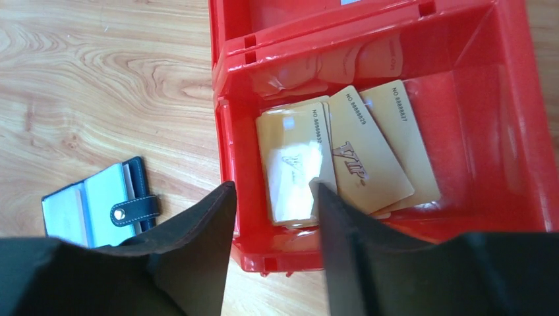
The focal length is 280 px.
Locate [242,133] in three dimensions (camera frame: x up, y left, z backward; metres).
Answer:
(0.016, 0.025, -0.204)

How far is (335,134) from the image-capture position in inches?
7.92

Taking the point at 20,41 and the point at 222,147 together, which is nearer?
the point at 222,147

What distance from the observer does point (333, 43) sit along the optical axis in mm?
141

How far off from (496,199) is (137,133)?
29.9cm

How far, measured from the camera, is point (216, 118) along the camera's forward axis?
0.205 m

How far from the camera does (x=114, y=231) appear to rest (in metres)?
0.271

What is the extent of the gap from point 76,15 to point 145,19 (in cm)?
11.5

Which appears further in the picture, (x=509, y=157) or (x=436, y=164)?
(x=436, y=164)

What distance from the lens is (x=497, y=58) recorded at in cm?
12.4

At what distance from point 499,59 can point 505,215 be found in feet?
0.253

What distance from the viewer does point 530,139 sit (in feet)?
0.360

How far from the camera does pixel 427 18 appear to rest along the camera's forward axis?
12.7 cm

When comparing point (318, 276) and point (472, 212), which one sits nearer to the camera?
point (472, 212)

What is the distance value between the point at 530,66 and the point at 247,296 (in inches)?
9.05

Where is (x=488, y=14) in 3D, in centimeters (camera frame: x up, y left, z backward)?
(6.2, -9.2, -12.1)

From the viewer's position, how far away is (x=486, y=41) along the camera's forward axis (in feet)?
0.427

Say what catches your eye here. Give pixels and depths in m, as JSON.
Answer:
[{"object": "red bin", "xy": [514, 99], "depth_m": 0.114}]
